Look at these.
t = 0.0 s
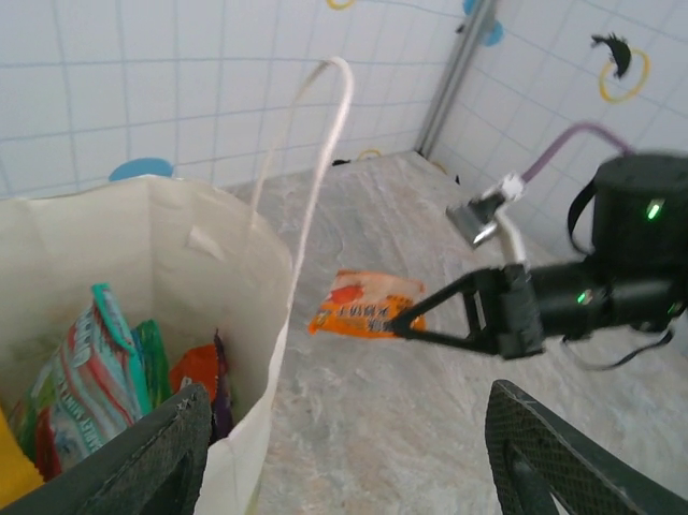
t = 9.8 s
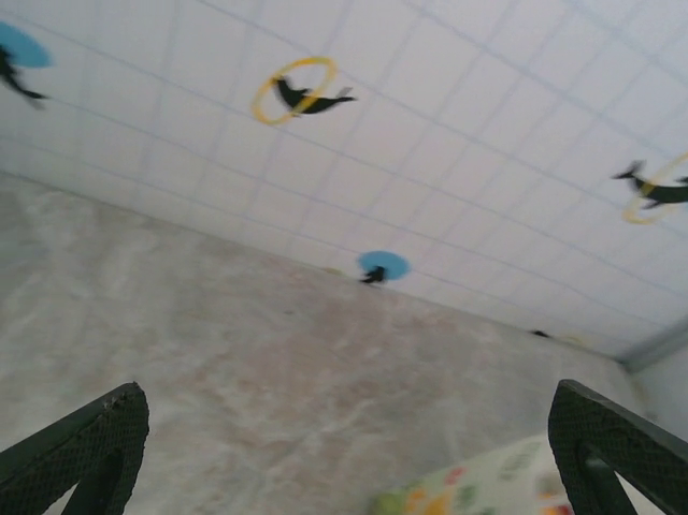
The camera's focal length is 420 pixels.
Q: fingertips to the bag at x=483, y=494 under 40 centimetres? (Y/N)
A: Y
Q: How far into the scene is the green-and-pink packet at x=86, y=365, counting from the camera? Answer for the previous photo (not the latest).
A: 21.1 centimetres
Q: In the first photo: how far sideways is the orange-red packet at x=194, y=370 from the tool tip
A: 9.9 centimetres left
